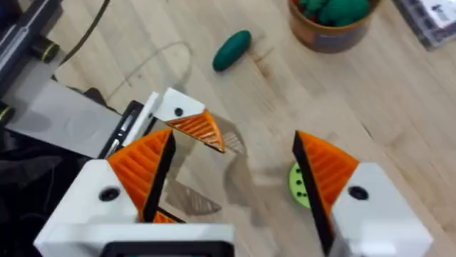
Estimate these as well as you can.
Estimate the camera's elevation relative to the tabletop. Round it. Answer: It's 47 centimetres up.
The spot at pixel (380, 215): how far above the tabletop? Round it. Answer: It's 38 centimetres up.
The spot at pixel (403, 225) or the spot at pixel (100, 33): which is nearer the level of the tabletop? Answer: It's the spot at pixel (100, 33).
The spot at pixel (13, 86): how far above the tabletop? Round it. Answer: It's 30 centimetres up.
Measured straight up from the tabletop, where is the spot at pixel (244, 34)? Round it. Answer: Its height is 3 centimetres.
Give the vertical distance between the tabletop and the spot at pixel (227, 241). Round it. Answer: It's 40 centimetres up.
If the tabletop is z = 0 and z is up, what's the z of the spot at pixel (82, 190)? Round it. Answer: Its height is 39 centimetres.
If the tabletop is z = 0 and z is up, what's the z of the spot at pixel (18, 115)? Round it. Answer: Its height is 28 centimetres.
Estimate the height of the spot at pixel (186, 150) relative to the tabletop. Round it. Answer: It's 0 centimetres up.
